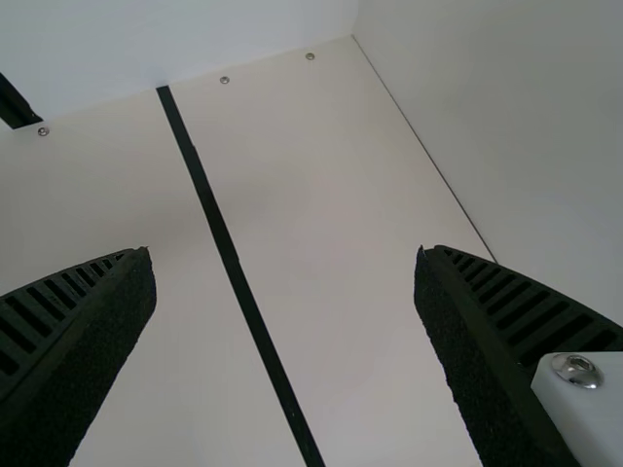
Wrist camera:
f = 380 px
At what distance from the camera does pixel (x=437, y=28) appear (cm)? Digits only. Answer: 44.5
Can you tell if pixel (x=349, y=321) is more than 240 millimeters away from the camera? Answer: Yes
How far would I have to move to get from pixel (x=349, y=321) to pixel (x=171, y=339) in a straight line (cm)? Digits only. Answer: 20.4
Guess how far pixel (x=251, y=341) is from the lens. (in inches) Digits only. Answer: 17.1
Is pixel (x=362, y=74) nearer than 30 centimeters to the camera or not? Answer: No
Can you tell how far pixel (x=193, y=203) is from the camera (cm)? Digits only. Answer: 49.1
